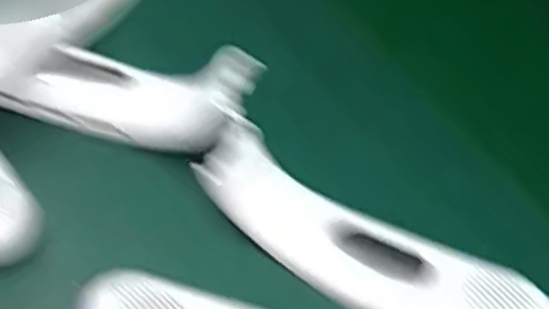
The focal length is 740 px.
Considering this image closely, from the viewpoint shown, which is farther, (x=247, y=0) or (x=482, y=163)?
(x=482, y=163)

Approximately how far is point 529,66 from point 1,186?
614mm

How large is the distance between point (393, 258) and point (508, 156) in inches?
19.36

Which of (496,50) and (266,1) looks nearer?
(266,1)

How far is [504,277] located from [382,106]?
1.453ft

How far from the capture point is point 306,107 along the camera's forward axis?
0.816m

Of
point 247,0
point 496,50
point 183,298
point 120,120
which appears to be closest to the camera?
point 183,298

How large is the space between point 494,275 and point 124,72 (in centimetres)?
24.4

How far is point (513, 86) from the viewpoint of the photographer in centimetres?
84.2

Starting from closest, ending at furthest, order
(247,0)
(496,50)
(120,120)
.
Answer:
1. (120,120)
2. (247,0)
3. (496,50)

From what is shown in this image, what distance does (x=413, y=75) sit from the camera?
82.7 centimetres

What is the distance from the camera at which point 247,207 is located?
1.273 ft

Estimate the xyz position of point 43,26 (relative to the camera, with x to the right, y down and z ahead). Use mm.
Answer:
(-144, -80, 455)

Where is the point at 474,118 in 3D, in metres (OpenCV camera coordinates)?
(0.218, -0.039, 0.850)

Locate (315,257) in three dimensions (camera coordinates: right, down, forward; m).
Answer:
(0.021, 0.055, 0.397)

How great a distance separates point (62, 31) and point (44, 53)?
0.75 inches

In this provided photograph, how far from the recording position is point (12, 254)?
0.395 meters

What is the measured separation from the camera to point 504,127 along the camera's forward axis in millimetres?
853

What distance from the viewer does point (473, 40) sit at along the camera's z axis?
82.1cm

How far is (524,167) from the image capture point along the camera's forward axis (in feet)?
2.828

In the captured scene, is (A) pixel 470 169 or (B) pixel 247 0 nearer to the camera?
(B) pixel 247 0

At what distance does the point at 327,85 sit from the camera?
80.9 cm

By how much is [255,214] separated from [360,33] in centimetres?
44.3
